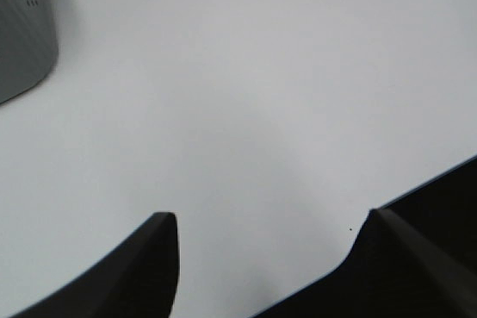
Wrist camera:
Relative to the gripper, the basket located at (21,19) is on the left.
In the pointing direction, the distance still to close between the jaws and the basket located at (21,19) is 255 millimetres.
